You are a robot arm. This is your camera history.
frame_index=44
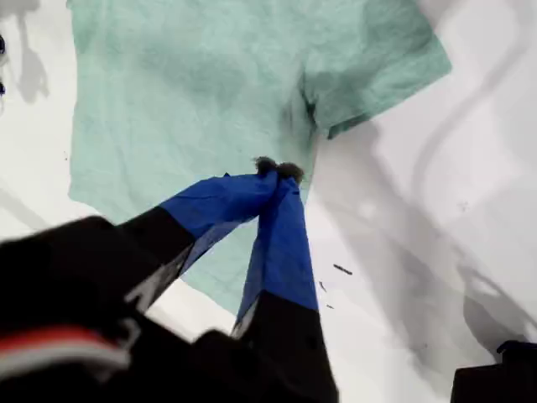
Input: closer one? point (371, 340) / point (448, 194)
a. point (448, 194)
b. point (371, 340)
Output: a
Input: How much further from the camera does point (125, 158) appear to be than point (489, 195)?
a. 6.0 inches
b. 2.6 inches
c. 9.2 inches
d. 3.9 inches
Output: a
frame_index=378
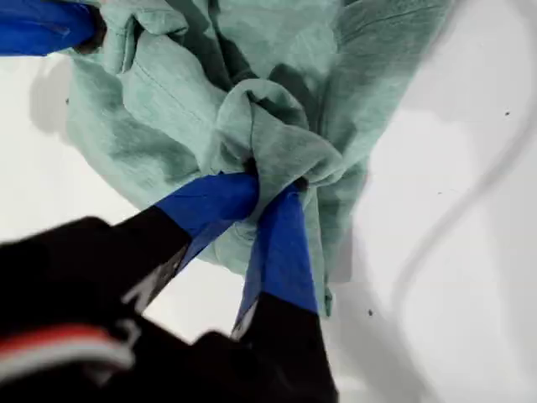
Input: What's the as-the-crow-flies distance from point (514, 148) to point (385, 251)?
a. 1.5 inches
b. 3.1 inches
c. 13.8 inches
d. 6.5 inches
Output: b
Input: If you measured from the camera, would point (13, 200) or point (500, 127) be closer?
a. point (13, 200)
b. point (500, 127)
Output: b
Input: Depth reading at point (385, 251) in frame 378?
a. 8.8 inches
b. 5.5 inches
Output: a
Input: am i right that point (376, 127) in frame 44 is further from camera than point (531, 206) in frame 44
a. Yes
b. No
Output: a
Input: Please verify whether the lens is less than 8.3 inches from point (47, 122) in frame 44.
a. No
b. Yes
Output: a
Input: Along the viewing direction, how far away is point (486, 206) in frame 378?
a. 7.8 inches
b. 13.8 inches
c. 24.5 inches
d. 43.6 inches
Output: a
